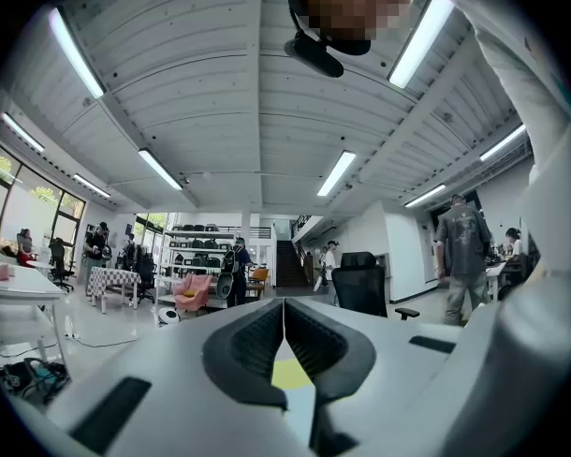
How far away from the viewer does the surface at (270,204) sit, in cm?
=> 400.8
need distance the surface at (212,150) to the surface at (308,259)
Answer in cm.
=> 470.2
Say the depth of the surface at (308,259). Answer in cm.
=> 538.5
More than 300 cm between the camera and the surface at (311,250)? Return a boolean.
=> True
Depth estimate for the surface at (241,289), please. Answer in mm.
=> 2461
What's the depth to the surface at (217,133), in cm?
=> 173.1
